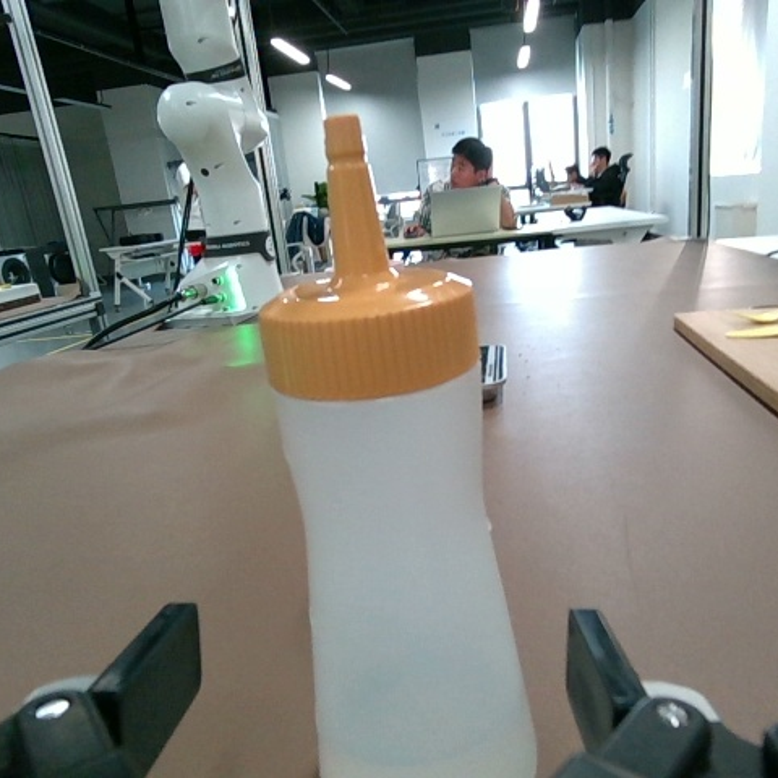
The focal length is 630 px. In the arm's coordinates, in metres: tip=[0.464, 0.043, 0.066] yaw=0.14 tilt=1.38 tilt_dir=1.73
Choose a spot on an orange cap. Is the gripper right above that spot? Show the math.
Orange cap: at (373, 331)
Where the gripper would land: (389, 620)
Error right in the picture ≈ 0.009 m (measured in the arm's xy plane; from this camera angle, the point appears left of the landing spot)
Error up in the picture ≈ -0.011 m (measured in the arm's xy plane; from this camera angle, the point appears above the landing spot)
Picture right, in the arm's axes = (cos(yaw), sin(yaw)) = (cos(0.14), sin(0.14)) = (0.990, 0.140)
Picture up, in the arm's axes = (-sin(yaw), cos(yaw)) = (-0.140, 0.990)
Move = error right · picture right + error up · picture up = 0.009 · (0.990, 0.140) + (-0.011) · (-0.140, 0.990) = (0.010, -0.010) m
Goal = tip + move = (0.464, 0.043) + (0.010, -0.010) = (0.474, 0.033) m
Length of the move = √(0.010² + (-0.010)²) = 0.014 m
Lined up (within 0.02 m)? 0.014 < 0.02, so yes
